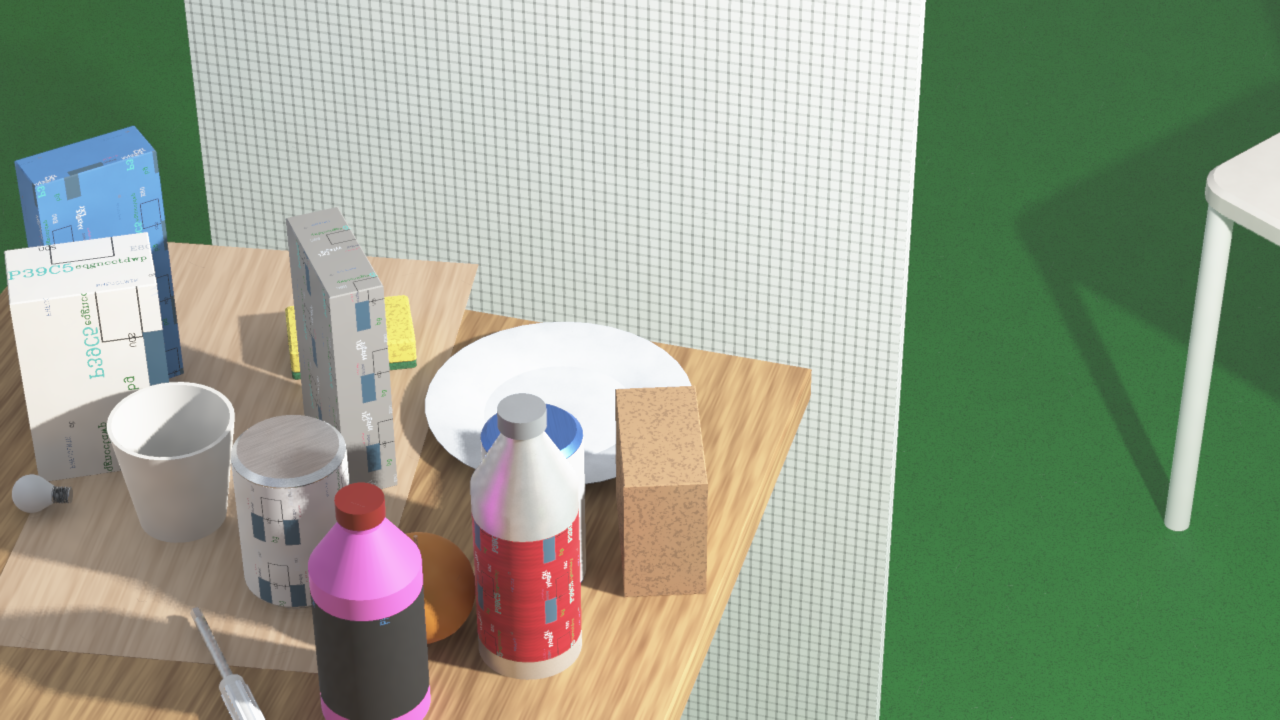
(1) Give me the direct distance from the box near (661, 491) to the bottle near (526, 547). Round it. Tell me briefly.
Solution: It's about 0.1 metres.
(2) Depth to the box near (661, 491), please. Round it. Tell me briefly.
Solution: Around 1.8 metres.
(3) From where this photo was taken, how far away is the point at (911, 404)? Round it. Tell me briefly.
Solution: Roughly 3.4 metres.
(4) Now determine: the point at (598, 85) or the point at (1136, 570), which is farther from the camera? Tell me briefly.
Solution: The point at (1136, 570), I'd say.
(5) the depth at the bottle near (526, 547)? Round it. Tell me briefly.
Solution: About 1.7 metres from the camera.
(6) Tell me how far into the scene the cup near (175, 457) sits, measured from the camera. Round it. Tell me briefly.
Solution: Its depth is about 1.9 metres.
